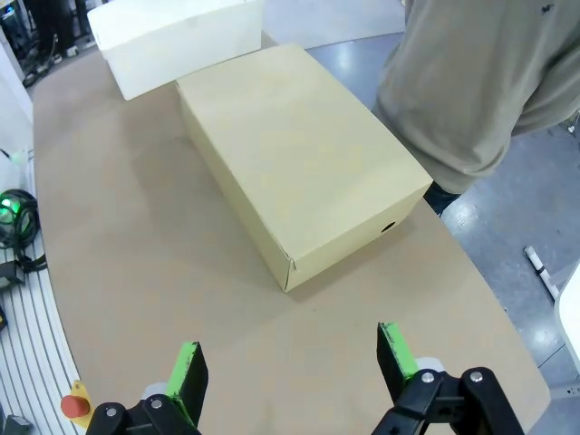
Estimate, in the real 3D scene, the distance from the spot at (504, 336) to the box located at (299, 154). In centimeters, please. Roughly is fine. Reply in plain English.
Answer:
About 36 centimeters apart.
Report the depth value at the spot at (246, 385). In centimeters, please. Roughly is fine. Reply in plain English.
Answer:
Approximately 37 centimeters.
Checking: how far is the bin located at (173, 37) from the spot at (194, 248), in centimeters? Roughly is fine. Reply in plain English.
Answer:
My estimate is 37 centimeters.
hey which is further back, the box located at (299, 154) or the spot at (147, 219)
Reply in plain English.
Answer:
The more distant is the spot at (147, 219).
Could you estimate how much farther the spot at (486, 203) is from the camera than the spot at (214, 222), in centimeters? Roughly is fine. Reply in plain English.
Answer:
By about 94 centimeters.
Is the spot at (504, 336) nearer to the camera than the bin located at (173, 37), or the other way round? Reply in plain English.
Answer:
Going with the spot at (504, 336).
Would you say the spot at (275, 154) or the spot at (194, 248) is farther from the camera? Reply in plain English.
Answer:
It would be the spot at (194, 248).
